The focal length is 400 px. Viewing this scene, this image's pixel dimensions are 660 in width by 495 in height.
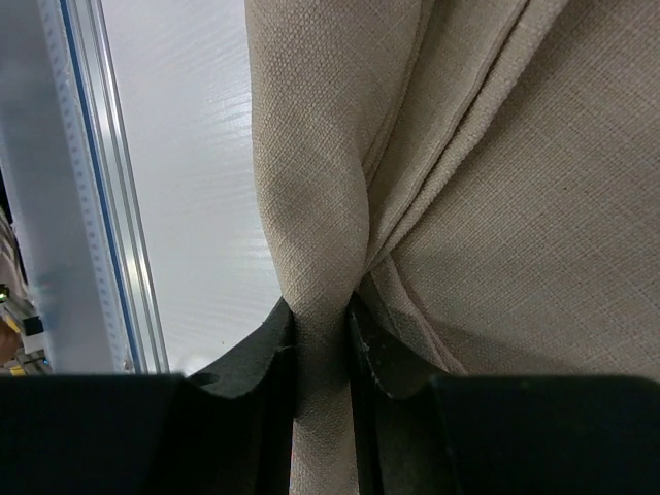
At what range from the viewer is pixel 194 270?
0.24m

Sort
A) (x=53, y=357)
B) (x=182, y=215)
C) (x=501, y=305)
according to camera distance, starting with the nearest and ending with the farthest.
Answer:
(x=501, y=305)
(x=182, y=215)
(x=53, y=357)

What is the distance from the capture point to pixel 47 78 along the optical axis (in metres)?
0.38

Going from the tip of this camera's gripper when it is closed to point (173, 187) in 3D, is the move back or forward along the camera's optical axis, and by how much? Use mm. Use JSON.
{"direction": "forward", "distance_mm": 94}

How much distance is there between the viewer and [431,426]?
0.04m

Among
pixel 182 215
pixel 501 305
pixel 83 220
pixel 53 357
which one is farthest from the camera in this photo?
pixel 53 357

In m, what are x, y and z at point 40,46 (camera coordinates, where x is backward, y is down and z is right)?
(-0.373, -0.188, -0.269)

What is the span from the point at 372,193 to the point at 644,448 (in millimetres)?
106

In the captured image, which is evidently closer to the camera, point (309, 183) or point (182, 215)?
point (309, 183)

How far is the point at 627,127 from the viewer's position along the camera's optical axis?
0.275ft

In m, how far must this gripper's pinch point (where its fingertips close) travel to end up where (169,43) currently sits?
0.17

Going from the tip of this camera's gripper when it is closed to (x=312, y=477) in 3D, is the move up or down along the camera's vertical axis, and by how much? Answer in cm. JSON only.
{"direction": "down", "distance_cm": 5.8}

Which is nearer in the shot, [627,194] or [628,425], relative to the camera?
[628,425]

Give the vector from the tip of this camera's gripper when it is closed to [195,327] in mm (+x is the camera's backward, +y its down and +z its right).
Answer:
(-111, 30, -84)

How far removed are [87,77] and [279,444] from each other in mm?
325

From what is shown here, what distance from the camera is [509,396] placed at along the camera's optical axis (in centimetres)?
3.3

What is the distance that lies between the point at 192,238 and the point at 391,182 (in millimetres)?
152

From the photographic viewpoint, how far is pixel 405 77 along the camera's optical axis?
11.4 cm

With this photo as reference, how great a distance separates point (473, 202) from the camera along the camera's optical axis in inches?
4.38

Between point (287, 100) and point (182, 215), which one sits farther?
point (182, 215)

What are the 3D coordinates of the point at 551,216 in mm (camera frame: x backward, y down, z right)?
(-98, -8, 55)

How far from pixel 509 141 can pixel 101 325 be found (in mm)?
431

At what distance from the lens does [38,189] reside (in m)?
0.49

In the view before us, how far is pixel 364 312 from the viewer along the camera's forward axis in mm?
130

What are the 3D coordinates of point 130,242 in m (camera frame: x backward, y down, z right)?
(-0.311, -0.004, -0.153)

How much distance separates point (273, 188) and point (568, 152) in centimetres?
7.7
